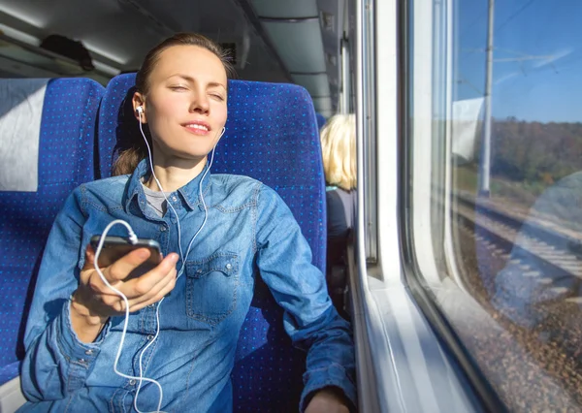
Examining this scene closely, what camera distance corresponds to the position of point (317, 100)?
9.67m

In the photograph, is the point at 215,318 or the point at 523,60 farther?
the point at 215,318

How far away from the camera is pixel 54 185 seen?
1383mm

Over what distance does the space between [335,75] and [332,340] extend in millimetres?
6465

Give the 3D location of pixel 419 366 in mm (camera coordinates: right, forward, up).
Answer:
(249, 847, -310)

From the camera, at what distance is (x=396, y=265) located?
4.52 ft

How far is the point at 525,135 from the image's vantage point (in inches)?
27.2

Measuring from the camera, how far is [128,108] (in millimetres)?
1362

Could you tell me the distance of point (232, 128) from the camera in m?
1.32

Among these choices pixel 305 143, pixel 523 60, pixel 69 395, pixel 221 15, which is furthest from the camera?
pixel 221 15

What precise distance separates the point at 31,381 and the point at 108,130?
729 mm

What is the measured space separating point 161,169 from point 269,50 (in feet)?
16.0

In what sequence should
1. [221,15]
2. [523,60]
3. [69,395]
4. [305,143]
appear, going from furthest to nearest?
[221,15], [305,143], [69,395], [523,60]

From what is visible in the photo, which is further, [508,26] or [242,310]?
[242,310]

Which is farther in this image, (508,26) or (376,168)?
(376,168)

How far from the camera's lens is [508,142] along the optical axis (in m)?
0.75

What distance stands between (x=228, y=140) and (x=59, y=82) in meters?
0.63

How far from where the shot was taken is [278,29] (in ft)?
16.0

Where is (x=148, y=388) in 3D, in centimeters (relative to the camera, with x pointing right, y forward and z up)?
(-33, 102, -42)

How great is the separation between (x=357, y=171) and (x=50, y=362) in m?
0.98

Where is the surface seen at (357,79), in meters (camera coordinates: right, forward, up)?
(0.21, 1.40, 0.40)

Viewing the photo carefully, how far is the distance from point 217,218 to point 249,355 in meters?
0.39

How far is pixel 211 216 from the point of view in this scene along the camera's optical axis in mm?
1125
